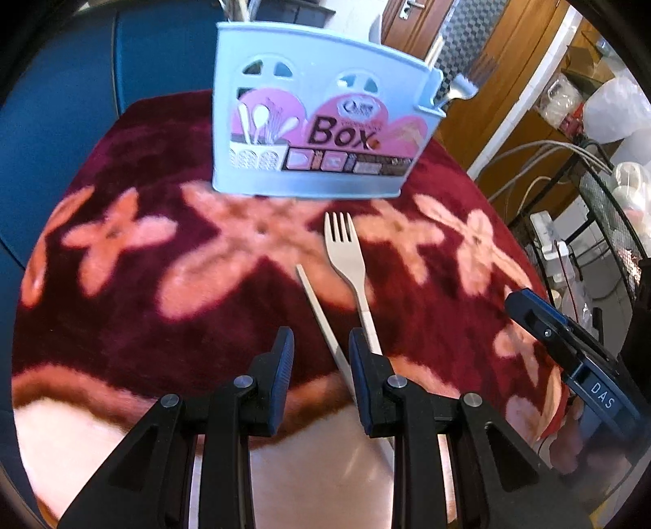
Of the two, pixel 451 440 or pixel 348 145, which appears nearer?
pixel 451 440

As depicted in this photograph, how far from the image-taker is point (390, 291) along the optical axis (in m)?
0.175

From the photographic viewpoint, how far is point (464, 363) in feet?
0.517

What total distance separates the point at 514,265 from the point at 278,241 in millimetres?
279

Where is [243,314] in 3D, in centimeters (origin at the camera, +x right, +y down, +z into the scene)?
(-4.7, 2.5, 13.8)

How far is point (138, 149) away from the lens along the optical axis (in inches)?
7.77

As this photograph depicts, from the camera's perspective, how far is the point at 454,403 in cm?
6.9

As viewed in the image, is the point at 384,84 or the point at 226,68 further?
the point at 384,84

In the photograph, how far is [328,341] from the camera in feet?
0.462

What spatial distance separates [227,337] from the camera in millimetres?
128

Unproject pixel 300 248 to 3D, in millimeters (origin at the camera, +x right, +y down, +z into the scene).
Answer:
(-17, -16, 177)

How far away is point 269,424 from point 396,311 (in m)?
0.124

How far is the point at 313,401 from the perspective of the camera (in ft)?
0.401

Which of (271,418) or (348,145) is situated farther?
(348,145)

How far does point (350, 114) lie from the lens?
153mm

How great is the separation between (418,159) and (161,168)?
1.099ft

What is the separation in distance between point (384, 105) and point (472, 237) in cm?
18.3

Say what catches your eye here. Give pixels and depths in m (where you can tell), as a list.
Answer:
- chopstick [322,313]: 0.148 m
- tabletop [101,326]
